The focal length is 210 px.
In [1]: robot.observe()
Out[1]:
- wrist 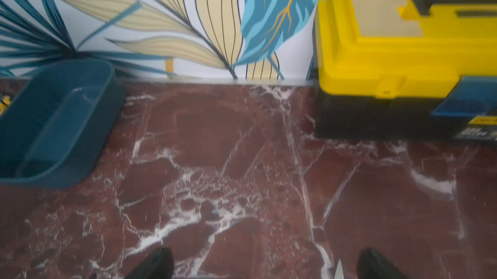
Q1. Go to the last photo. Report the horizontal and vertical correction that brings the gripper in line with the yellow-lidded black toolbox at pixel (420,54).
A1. Right 16.6cm, up 6.6cm

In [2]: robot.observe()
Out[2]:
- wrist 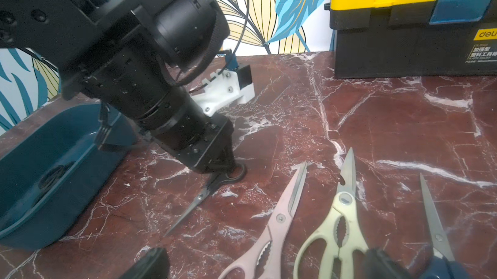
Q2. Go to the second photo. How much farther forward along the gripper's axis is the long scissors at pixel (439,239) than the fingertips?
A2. Approx. 9.0cm

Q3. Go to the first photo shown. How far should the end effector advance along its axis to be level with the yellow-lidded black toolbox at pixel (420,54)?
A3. Approx. 17.5cm

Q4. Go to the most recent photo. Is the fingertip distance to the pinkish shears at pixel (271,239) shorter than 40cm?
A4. Yes

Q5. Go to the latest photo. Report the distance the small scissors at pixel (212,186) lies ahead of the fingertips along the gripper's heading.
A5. Approx. 18.8cm

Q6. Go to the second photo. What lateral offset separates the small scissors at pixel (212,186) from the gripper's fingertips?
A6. Left 8.0cm

